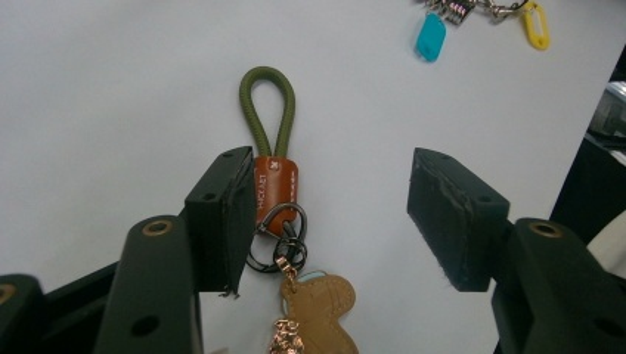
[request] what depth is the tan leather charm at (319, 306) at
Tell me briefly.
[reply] Depth: 147 millimeters.
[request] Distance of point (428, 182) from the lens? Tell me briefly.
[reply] Maybe 98 millimeters.
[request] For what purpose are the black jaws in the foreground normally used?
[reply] They are normally used to grasp and hold objects.
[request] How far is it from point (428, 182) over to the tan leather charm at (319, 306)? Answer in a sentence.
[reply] It's about 83 millimeters.
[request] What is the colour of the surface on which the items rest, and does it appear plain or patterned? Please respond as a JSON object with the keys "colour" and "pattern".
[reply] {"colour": "white", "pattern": "plain"}
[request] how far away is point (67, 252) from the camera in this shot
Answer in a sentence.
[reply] Its depth is about 141 millimeters.
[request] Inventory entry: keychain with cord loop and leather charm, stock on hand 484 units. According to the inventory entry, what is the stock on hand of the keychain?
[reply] 484 units
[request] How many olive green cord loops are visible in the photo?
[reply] One cord loop
